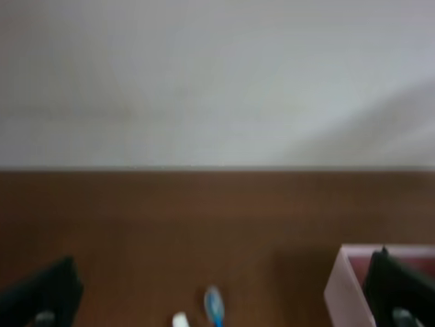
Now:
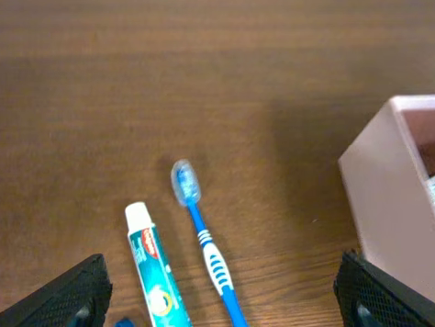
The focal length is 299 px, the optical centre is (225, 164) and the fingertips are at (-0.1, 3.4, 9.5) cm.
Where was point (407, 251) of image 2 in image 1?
out of view
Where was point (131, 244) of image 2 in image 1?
out of view
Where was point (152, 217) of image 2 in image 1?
out of view
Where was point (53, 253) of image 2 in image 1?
out of view
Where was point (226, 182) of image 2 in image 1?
[243, 308]
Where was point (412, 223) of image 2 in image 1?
out of view
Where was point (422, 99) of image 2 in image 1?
[359, 248]
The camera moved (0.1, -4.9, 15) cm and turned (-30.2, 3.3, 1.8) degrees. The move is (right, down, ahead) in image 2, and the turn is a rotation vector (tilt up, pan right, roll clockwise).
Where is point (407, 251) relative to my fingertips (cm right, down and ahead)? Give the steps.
In image 1: out of view, so can't triangulate
Estimated depth ≈ 19.2 cm
Right of the camera ≈ 11.9 cm
Down from the camera ≈ 5.7 cm
Offset = (right, down, depth) − fingertips = (11.9, 5.7, 19.2) − (-0.1, 3.4, 9.5) = (12.0, 2.3, 9.7) cm
If I closed now, would that point be between the fingertips? no
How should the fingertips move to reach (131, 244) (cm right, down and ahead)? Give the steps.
In image 1: out of view, so can't triangulate
Estimated depth ≈ 22.5 cm
Right of the camera = (x − centre x) × depth ÷ focal length = (131 − 225) × 22.5 ÷ 299 = -7.1 cm
Down from the camera = (y − centre y) × depth ÷ focal length = (244 − 164) × 22.5 ÷ 299 = 6.0 cm
Offset = (right, down, depth) − fingertips = (-7.1, 6.0, 22.5) − (-0.1, 3.4, 9.5) = (-7.0, 2.6, 13.0) cm
If I closed now, would that point be between the fingertips? no
